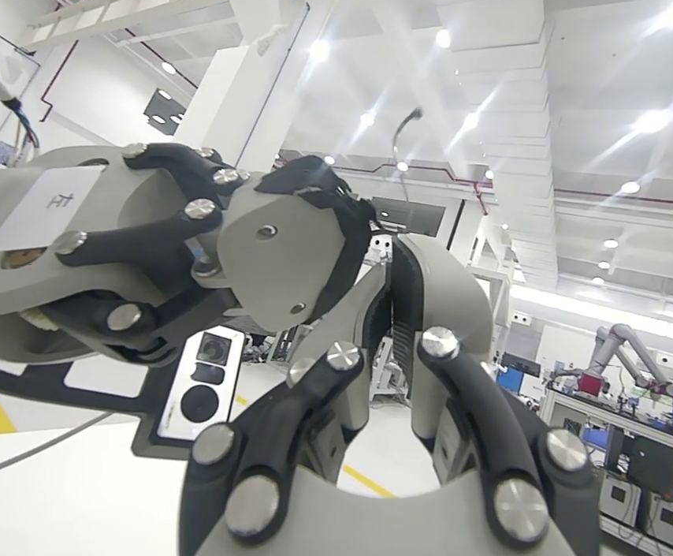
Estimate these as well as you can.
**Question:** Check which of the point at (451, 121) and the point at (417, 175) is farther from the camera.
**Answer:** The point at (417, 175).

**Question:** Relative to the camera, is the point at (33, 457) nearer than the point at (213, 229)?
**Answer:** No.

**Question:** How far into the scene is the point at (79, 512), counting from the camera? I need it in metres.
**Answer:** Roughly 0.45 m.

